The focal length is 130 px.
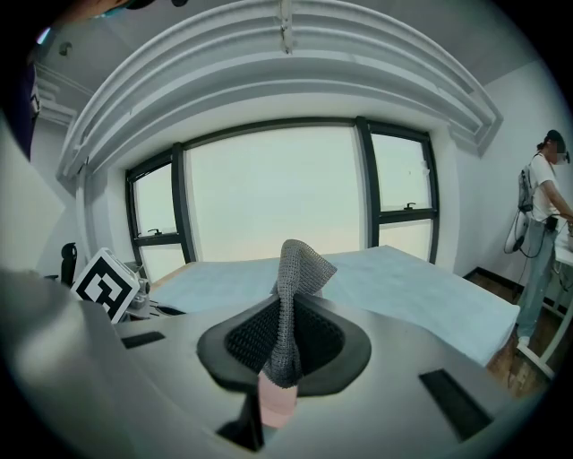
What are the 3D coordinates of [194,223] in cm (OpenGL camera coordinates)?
(-88.1, 4.2, -117.0)

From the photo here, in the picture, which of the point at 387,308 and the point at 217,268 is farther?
the point at 217,268

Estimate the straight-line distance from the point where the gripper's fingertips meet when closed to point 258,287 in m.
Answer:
0.457

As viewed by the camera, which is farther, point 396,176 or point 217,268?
point 396,176

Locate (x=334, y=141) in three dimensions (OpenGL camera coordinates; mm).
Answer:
(442, 784, -1059)

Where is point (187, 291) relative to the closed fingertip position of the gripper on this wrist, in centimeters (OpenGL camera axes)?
(-41.2, -22.0, -36.6)

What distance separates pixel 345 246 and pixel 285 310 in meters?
1.237

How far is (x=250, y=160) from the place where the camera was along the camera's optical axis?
1.089m

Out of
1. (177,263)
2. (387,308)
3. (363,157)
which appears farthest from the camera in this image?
(177,263)

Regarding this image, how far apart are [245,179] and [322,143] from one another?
0.753 meters

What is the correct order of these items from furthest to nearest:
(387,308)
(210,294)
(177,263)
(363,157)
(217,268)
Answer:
(177,263), (363,157), (217,268), (210,294), (387,308)

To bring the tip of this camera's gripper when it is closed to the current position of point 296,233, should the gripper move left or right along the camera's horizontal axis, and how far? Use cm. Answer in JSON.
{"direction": "right", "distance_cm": 10.6}

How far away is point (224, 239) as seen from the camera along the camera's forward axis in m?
1.193

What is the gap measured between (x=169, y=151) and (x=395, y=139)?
2280 mm

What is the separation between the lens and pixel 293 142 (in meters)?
1.067

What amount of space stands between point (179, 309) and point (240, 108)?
1219 millimetres

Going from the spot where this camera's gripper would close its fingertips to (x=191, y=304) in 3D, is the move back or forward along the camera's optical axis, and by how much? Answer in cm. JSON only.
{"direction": "forward", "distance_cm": 28.5}

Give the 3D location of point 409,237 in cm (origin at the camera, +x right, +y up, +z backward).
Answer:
(131.3, -9.6, -113.2)

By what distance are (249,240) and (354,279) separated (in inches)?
36.72

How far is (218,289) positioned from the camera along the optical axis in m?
0.503

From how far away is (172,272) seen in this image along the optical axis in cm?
65.6

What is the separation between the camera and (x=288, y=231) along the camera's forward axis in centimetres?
117.6

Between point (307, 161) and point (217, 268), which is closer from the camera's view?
point (217, 268)

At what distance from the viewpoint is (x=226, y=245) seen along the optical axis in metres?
1.200

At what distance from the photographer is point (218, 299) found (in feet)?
1.405

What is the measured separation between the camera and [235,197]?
113.7 cm

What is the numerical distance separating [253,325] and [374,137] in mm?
1571
